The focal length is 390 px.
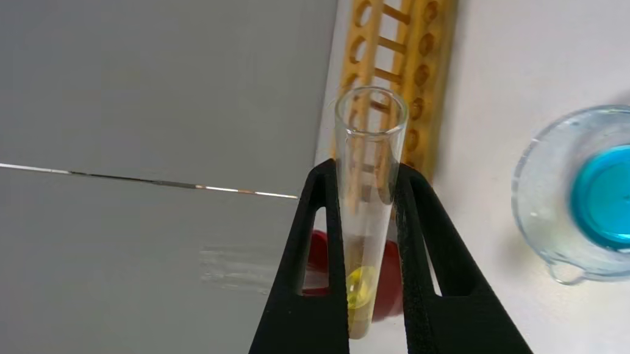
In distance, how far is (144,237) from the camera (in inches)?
17.48

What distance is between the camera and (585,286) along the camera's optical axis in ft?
0.743

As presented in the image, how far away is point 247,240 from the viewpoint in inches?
19.77

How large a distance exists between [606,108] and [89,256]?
471mm

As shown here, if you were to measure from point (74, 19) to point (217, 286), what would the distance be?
1.071 ft

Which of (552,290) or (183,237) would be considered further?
(183,237)

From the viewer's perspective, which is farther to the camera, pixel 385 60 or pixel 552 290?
pixel 385 60

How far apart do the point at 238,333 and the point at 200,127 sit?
0.266 meters

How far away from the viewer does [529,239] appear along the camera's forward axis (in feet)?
0.730

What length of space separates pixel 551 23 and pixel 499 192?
0.400 ft

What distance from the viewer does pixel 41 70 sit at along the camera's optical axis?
39.2 cm

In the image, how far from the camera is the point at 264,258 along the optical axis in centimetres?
51.6

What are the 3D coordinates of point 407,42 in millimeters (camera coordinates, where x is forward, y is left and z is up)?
(375, -89, 128)

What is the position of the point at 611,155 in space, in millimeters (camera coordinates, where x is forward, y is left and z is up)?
(222, -174, 13)

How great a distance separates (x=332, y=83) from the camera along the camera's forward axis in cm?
52.3

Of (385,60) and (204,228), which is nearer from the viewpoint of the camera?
(385,60)

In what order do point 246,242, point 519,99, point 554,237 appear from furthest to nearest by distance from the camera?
point 246,242
point 519,99
point 554,237

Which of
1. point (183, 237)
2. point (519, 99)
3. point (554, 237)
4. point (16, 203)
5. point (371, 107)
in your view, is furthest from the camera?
point (183, 237)

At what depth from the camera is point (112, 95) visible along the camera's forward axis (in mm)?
420

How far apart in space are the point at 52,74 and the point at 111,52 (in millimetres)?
58

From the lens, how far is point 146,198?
0.442m

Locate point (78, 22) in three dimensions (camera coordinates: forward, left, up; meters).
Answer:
(0.402, 0.234, 0.153)

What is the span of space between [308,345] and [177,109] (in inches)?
16.60
